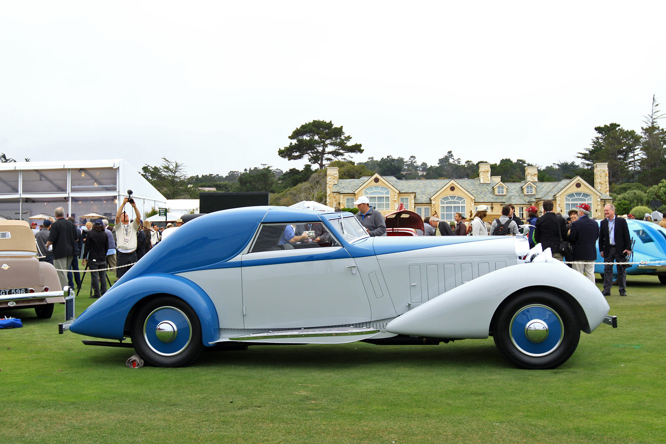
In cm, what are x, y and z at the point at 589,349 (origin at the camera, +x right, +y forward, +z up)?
(290, 590, -144)

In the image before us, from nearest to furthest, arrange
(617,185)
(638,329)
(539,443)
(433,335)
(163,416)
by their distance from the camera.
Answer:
(539,443), (163,416), (433,335), (638,329), (617,185)

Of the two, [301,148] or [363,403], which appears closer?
[363,403]

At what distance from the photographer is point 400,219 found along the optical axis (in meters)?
13.2

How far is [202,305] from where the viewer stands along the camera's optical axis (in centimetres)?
538

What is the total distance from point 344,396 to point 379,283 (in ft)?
4.44

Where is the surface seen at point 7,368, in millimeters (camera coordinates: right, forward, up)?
(-3427, 5488, -1541)

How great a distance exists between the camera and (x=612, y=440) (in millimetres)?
3305

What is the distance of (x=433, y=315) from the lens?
5.14m

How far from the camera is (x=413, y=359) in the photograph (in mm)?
5738

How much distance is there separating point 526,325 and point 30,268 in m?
7.65

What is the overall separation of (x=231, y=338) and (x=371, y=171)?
69527 millimetres

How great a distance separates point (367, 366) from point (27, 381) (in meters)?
3.33

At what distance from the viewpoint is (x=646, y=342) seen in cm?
621

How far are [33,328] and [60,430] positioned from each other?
5196 mm

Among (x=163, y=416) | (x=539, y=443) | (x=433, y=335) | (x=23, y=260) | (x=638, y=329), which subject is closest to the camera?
(x=539, y=443)

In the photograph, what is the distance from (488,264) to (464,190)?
181 feet

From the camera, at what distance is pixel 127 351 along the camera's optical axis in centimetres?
649

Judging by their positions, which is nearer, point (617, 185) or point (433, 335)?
point (433, 335)

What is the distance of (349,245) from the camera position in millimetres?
5453

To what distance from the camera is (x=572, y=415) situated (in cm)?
378

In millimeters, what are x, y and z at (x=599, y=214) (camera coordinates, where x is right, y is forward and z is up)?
(28689, 56094, 770)

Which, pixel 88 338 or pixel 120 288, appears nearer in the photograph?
pixel 120 288
